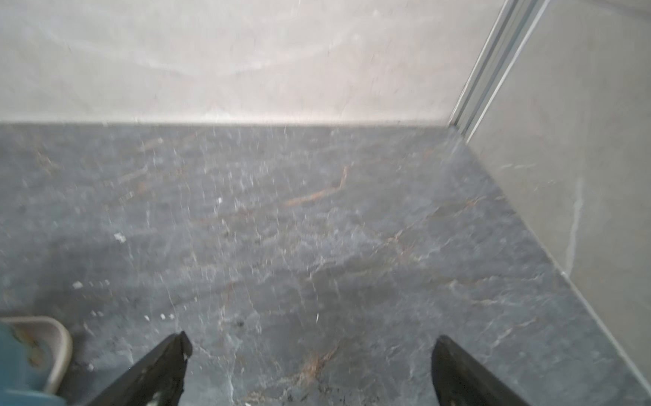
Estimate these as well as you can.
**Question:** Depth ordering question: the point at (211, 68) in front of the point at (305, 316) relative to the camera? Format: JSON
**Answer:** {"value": false}

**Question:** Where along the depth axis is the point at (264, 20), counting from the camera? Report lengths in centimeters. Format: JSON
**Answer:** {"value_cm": 34.7}

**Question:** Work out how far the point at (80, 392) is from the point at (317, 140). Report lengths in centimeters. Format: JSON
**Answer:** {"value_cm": 36.0}

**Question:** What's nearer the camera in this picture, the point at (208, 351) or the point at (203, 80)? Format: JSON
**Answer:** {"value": "point at (208, 351)"}

